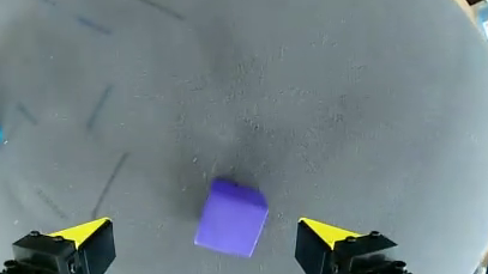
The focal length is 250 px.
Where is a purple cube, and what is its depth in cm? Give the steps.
Position in the image: (233, 217)
Edge pixels: (202, 209), (263, 229)
Size in the image = √((263 - 202)² + (229 - 209)²) = 64 px
True size ≈ 3.1 cm
Distance = focal length × true size / size in the image = 250 × 3.1 / 64 = 12.1 cm
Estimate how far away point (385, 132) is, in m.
0.14
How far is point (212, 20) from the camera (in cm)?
14.3
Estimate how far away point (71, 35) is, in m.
0.15
